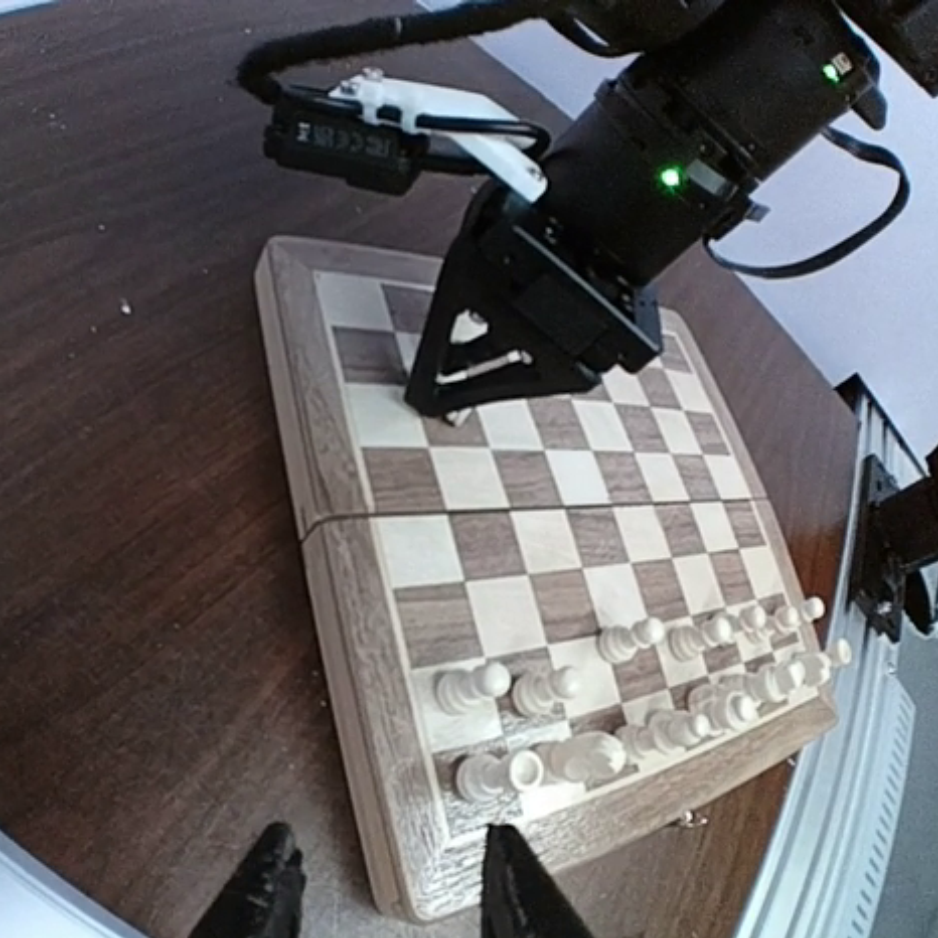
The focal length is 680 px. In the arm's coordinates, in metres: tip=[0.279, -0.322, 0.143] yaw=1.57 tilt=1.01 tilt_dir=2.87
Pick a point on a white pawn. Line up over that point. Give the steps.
White pawn: pixel (463, 693)
Spot straight below the gripper: (233, 854)
Offset right in the picture ≈ 0.066 m
Offset up in the picture ≈ 0.055 m
Picture right, in the arm's axes = (cos(yaw), sin(yaw)) = (cos(1.57), sin(1.57)) = (0.001, 1.000)
Picture up, in the arm's axes = (-sin(yaw), cos(yaw)) = (-1.000, 0.001)
Move = offset right × picture right + offset up × picture up = 0.066 × (0.001, 1.000) + 0.055 × (-1.000, 0.001) = (-0.055, 0.066) m
Target = tip + move = (0.279, -0.322) + (-0.055, 0.066) = (0.224, -0.256) m
Length of the move = √((-0.055)² + 0.066²) = 0.086 m
Lined up to begin with (within 0.02 m)? 0.086 ≥ 0.02, so no
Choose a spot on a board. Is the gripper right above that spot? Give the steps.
Board: pixel (536, 524)
Spot straight below the gripper: (233, 854)
Offset right in the picture ≈ 0.110 m
Offset up in the picture ≈ 0.134 m
Picture right, in the arm's axes = (cos(yaw), sin(yaw)) = (cos(1.57), sin(1.57)) = (0.001, 1.000)
Picture up, in the arm's axes = (-sin(yaw), cos(yaw)) = (-1.000, 0.001)
Move = offset right × picture right + offset up × picture up = 0.110 × (0.001, 1.000) + 0.134 × (-1.000, 0.001) = (-0.134, 0.110) m
Target = tip + move = (0.279, -0.322) + (-0.134, 0.110) = (0.145, -0.212) m
Length of the move = √((-0.134)² + 0.110²) = 0.173 m
Lined up (within 0.02 m)? 0.173 ≥ 0.02, so no
